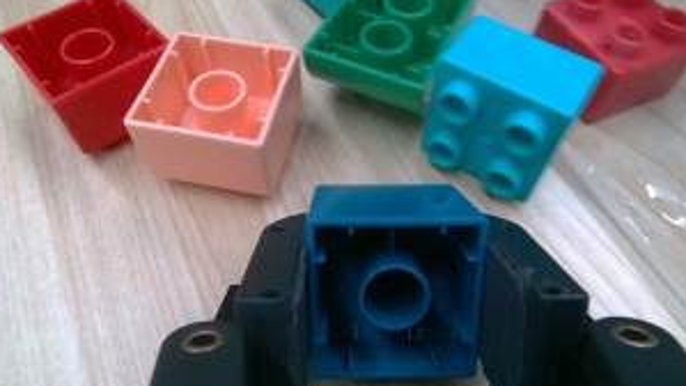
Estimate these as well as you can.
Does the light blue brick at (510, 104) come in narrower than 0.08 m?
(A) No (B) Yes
B
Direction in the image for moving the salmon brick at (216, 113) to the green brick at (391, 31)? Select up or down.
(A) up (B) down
A
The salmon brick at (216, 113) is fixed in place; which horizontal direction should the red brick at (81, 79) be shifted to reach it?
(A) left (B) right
B
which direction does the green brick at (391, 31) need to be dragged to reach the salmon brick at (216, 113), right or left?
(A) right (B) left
B
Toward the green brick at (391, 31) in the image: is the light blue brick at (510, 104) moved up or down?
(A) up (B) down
A
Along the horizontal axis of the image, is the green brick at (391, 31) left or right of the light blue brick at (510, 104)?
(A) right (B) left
B
